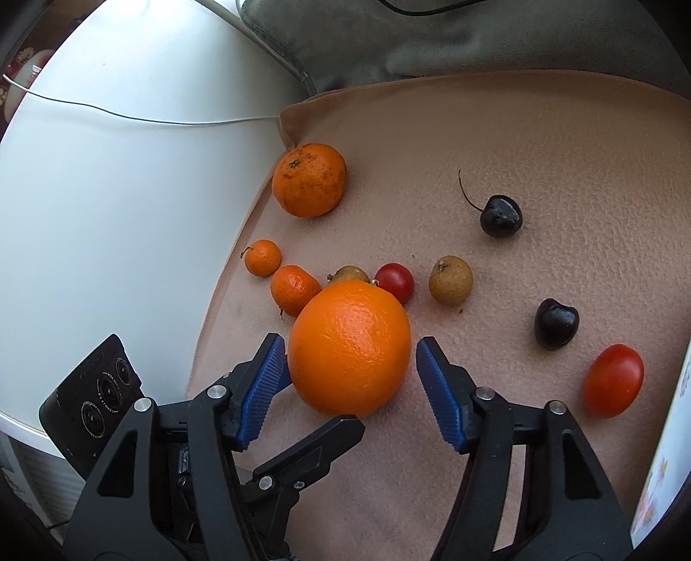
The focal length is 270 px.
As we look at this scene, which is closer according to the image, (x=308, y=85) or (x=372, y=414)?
(x=372, y=414)

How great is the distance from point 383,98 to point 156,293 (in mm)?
338

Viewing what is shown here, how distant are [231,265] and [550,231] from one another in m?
0.324

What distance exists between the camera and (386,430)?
0.134m

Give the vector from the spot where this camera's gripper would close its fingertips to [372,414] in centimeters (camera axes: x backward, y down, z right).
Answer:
(-1.5, 4.9, 1.4)

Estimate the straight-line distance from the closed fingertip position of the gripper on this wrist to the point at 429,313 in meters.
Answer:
0.053

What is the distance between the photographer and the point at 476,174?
6.19 inches

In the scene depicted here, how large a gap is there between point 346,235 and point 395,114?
0.136m

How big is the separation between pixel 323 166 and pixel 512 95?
175 mm

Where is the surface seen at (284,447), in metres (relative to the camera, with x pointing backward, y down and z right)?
(-0.169, 0.134, -0.049)

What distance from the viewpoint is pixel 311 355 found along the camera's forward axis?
0.373ft

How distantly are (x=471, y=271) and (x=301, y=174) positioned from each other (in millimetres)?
151

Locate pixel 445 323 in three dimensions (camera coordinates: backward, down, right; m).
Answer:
(-0.141, 0.029, 0.055)

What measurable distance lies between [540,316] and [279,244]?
239 mm

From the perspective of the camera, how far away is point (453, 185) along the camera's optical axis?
0.166 metres

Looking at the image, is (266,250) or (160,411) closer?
(160,411)

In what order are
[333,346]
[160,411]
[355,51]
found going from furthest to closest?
[355,51]
[333,346]
[160,411]

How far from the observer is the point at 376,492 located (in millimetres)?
118

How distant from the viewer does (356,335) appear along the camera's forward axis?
0.111 metres

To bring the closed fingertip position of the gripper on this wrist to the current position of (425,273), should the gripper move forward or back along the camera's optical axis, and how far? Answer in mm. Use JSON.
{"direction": "forward", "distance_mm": 31}

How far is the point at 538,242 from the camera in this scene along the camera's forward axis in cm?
12.0

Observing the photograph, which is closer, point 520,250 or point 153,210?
point 520,250

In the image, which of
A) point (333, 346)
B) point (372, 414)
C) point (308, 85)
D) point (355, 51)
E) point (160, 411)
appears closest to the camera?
point (160, 411)

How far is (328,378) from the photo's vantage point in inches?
4.29

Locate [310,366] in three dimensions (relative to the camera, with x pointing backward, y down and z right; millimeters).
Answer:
(-113, 42, -16)

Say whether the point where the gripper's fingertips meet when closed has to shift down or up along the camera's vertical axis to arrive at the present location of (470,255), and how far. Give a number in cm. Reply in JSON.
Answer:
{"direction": "up", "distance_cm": 4.7}

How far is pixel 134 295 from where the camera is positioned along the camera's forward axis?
23.1cm
